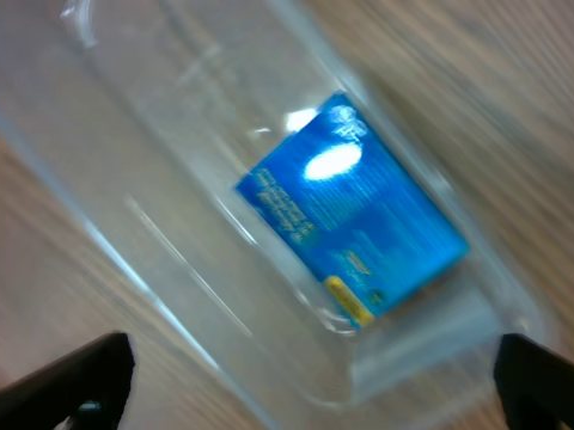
How far is the container at column 169, row 179 located from the spot at column 446, row 59 (cm)?
19.5
What's the distance to the container at column 169, row 179 from the camera position (cm)?
27.7
i need the depth for the spot at column 324, row 226
Answer in cm.
22.0
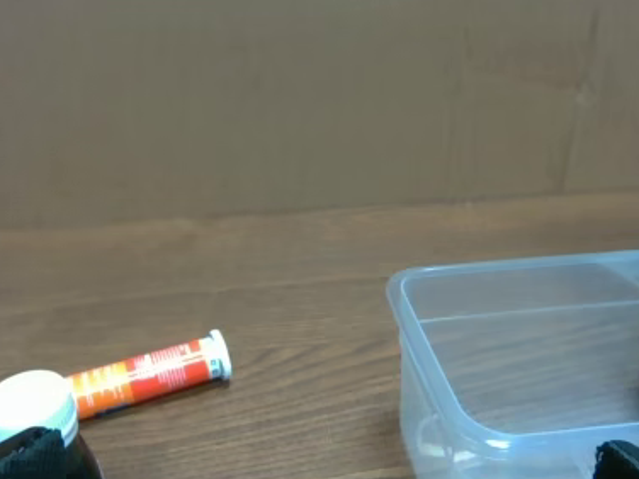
How far is the spot at column 478, row 467 located from the spot at column 342, row 386 (cm)?
16.7
What's the distance to the spot at column 476, row 36 from the camera position (cm)?
56.9
i need the depth for the spot at column 147, row 65
Answer in cm.
54.1
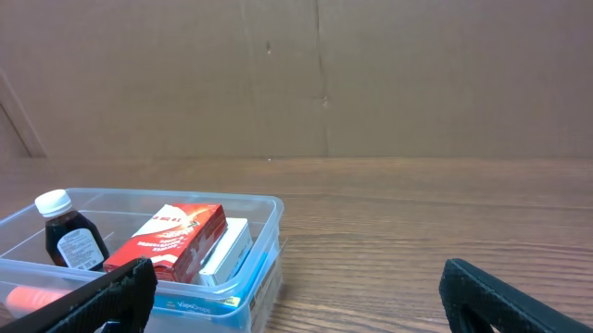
How far is the container at column 264, row 236 located from the spot at column 336, row 98 (cm)?
39.4
What's the distance to the container at column 264, row 236 from the camera position (cm)?
26.1
i need the depth for the spot at column 175, row 46
Answer in cm.
62.1
